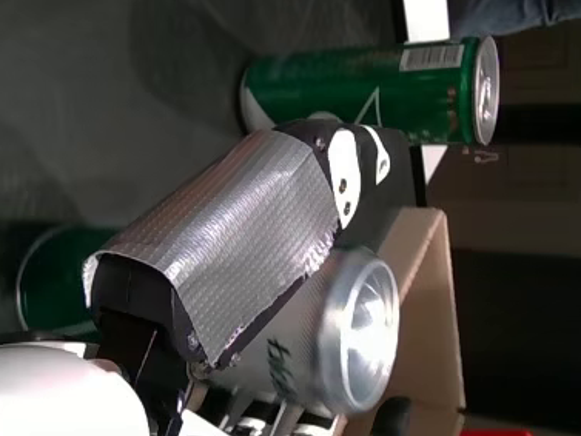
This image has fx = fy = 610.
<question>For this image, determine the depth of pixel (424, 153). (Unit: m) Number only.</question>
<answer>0.612</answer>
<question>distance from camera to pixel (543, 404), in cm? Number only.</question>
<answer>251.0</answer>
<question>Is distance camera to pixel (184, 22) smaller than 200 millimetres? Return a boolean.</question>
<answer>false</answer>
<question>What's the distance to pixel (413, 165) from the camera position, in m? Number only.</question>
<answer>0.608</answer>
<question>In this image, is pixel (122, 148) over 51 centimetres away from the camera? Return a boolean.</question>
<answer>false</answer>
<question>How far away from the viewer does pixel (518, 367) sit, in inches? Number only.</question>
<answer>101.0</answer>
